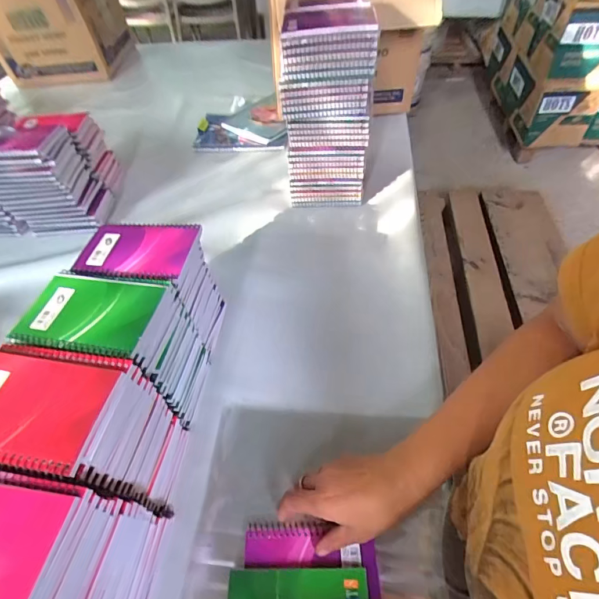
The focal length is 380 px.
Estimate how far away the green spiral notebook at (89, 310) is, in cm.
36.5
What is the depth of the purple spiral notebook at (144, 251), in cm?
43.6
